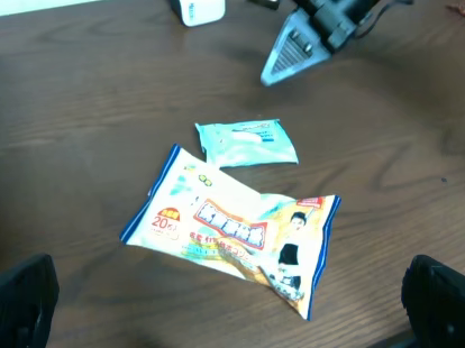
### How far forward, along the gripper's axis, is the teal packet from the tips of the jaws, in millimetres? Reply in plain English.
Along the tool axis, the teal packet sits beyond the tool tip by 390 mm.

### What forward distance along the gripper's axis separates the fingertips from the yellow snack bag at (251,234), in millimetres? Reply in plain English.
To be level with the yellow snack bag at (251,234), the gripper must still advance 257 mm.

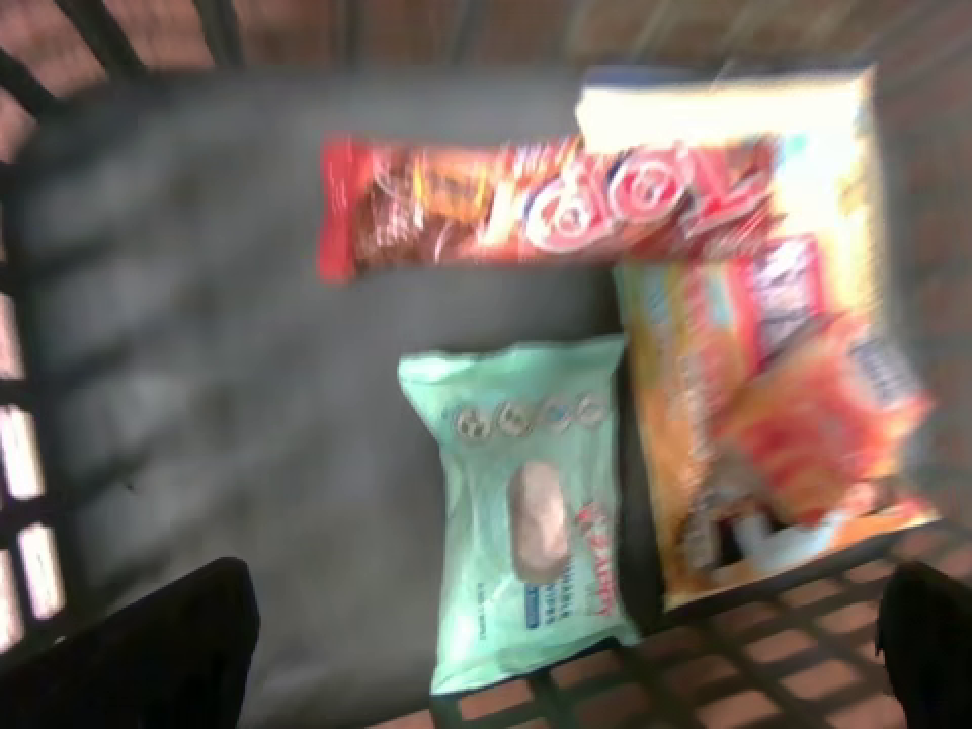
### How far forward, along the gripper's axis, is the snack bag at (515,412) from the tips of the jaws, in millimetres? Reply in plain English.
Along the tool axis, the snack bag at (515,412) sits beyond the tool tip by 134 mm.

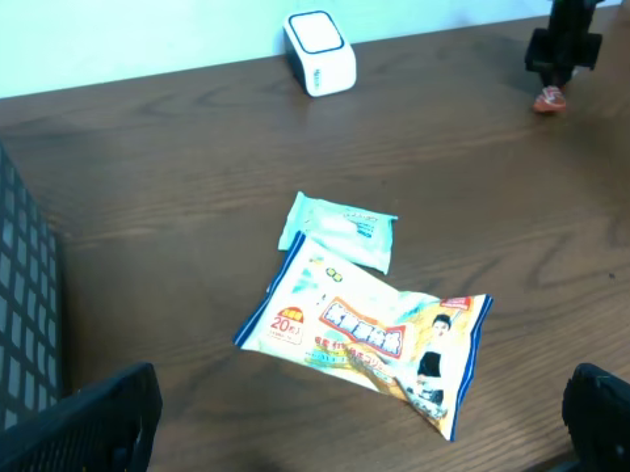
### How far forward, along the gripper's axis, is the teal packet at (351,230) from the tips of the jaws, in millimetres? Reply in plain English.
Along the tool axis, the teal packet at (351,230) sits beyond the tool tip by 393 mm.

